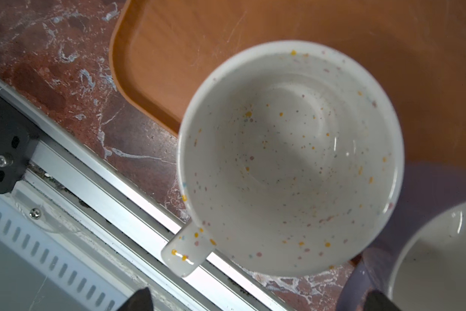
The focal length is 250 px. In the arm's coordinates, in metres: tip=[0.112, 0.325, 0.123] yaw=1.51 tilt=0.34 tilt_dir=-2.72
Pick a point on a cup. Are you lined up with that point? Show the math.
Cup: at (290, 153)
Where the gripper would land: (257, 272)
Offset right in the image ≈ 0.013 m
Offset up in the image ≈ 0.037 m
Image right, in the arm's axes = (cos(yaw), sin(yaw)) = (cos(1.51), sin(1.51)) = (0.061, 0.998)
Image up, in the arm's axes = (-sin(yaw), cos(yaw)) = (-0.998, 0.061)
Move = offset right × image right + offset up × image up = 0.013 × (0.061, 0.998) + 0.037 × (-0.998, 0.061) = (-0.036, 0.015) m
New position = tip + move = (0.112, 0.325) + (-0.036, 0.015) = (0.076, 0.340) m
Length of the move = √((-0.036)² + 0.015²) = 0.039 m
Lined up (within 0.02 m)? 0.039 ≥ 0.02, so no
